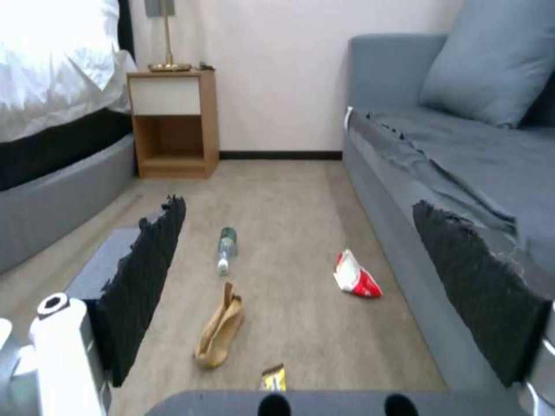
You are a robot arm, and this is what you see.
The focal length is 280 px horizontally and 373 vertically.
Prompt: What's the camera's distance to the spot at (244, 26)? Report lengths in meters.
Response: roughly 1.677 m

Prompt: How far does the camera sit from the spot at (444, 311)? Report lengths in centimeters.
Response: roughly 57.4 cm

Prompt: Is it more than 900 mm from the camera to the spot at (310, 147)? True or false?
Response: true

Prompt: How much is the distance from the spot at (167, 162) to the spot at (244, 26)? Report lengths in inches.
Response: roughly 29.9 in

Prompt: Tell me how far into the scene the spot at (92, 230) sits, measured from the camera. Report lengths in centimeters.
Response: roughly 111.0 cm

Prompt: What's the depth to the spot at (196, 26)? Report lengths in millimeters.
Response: roughly 1688 mm

